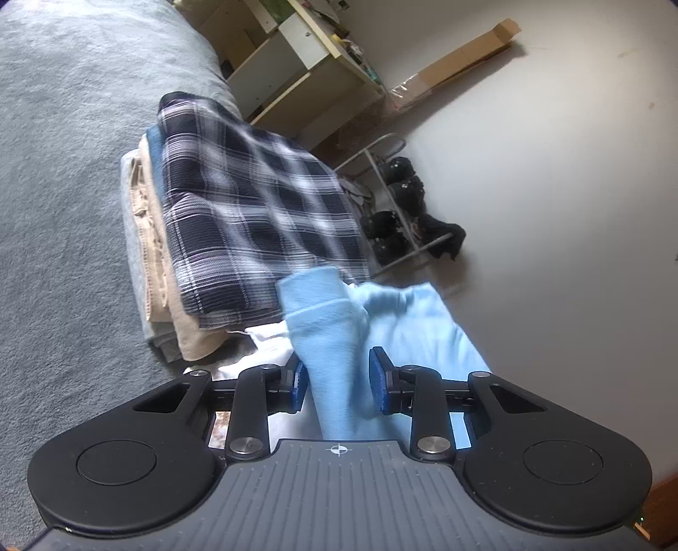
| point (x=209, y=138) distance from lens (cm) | 23.9 |
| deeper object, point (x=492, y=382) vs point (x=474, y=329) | point (x=474, y=329) |
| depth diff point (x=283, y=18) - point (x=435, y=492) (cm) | 80.7 |
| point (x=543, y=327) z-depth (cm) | 115.4 |
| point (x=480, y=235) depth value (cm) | 120.2 |
